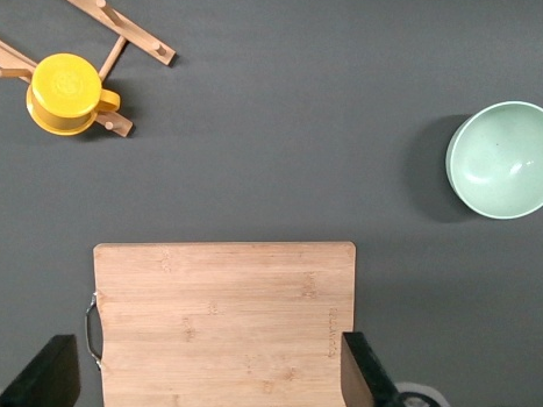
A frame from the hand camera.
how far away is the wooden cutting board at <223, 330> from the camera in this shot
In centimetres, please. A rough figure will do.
Around 59 centimetres.

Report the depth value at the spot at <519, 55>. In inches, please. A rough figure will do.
It's about 22 inches away.

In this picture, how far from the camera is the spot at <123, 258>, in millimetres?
That's 562 millimetres.

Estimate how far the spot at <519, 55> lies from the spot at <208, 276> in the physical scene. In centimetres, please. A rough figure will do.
Close to 47 centimetres.

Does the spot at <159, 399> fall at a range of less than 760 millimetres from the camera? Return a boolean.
true

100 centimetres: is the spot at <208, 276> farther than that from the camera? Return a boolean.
false

